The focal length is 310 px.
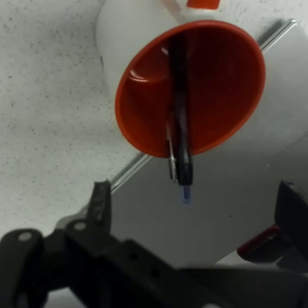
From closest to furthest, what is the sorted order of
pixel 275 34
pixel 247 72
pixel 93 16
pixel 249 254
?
pixel 247 72, pixel 93 16, pixel 275 34, pixel 249 254

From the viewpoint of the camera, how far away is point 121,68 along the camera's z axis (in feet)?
0.50

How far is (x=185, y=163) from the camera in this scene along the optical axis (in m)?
0.19

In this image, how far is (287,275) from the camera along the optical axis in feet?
0.32

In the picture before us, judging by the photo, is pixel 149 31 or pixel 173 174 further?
pixel 173 174

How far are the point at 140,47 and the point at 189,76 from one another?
81mm

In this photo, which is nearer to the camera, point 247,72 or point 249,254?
point 247,72

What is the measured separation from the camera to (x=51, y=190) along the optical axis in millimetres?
327

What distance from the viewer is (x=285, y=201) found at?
156 millimetres

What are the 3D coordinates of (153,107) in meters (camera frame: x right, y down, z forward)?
(-0.001, -0.032, 0.213)

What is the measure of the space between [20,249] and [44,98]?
18.1 cm

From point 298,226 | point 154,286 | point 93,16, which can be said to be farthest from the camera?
point 93,16

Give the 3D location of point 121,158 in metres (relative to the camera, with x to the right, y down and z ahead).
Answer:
(-0.034, 0.004, 0.320)

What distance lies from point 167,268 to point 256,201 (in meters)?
0.30

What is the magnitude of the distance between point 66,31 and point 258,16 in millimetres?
148

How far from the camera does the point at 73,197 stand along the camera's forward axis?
1.117 feet

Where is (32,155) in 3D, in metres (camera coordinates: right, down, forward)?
(-0.115, 0.001, 0.290)

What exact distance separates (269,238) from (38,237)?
391 millimetres

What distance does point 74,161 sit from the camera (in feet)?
1.01

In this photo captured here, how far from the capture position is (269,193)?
36.5cm

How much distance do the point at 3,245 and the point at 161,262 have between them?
0.05 meters

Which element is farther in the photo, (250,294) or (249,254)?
(249,254)

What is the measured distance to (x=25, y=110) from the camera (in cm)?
25.8
